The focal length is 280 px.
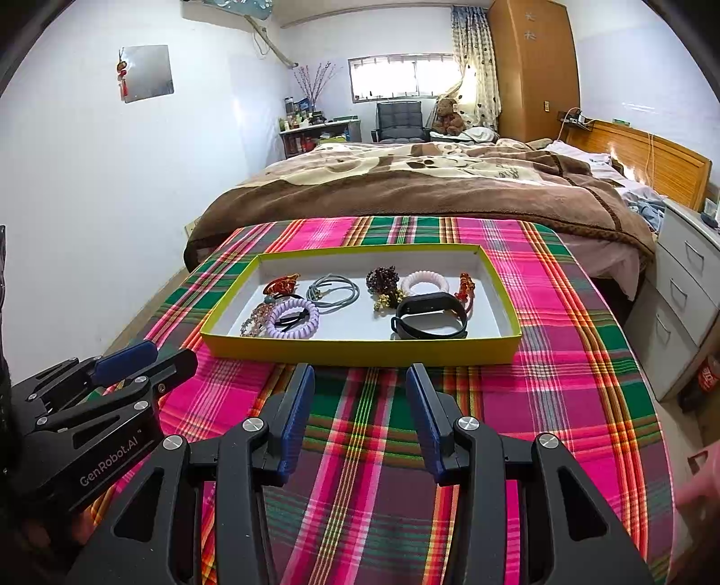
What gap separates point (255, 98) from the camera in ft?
6.118

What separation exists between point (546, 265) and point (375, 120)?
2884mm

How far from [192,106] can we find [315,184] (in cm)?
138.4

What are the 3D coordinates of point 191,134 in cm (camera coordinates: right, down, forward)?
(-109.3, -110.0, 132.3)

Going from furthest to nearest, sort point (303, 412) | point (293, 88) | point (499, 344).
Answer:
1. point (293, 88)
2. point (499, 344)
3. point (303, 412)

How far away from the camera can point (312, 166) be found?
1.042 metres

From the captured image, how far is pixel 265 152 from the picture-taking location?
7.130 ft

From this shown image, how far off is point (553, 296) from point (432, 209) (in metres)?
0.518

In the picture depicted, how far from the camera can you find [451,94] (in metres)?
2.082

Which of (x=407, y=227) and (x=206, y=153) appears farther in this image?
(x=206, y=153)

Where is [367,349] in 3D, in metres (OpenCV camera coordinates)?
(0.007, 0.036, 0.206)

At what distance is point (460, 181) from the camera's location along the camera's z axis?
2.709 feet

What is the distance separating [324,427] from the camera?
7.23 inches

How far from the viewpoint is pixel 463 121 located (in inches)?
85.06

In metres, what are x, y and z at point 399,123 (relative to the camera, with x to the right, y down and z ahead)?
(0.421, -1.791, 2.342)

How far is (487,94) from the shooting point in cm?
194.0

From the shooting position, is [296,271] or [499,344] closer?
[499,344]

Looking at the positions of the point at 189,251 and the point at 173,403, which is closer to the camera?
the point at 173,403

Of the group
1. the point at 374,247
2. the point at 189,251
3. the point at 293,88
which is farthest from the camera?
the point at 293,88

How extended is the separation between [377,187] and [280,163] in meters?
0.632

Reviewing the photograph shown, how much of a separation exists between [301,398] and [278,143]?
2.886 meters

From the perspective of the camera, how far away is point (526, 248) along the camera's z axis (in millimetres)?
345

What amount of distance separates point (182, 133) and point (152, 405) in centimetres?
191.6
